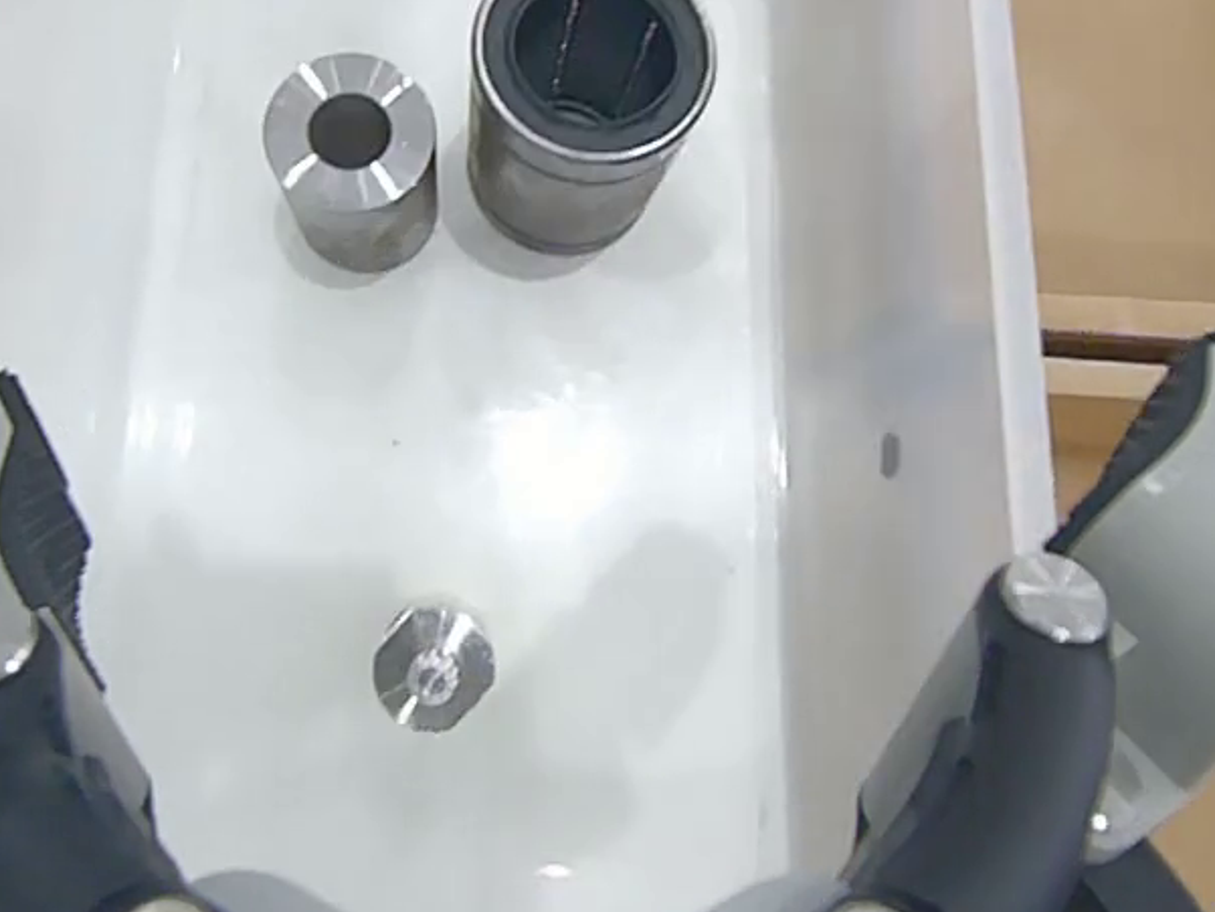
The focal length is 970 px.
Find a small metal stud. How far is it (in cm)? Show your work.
Location: (435, 672)
Edges: (386, 711), (476, 621)
Size in pixels = √((476 - 386)² + (711 - 621)²) = 127 px
Real size ≈ 2.5 cm
Distance = focal length × real size / size in pixels = 970 × 2.5 / 127 = 19.1 cm
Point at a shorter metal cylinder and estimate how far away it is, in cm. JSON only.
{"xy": [352, 166], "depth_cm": 22.6}
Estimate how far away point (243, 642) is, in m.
0.24
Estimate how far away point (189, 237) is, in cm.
25.9
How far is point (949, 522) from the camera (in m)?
0.18
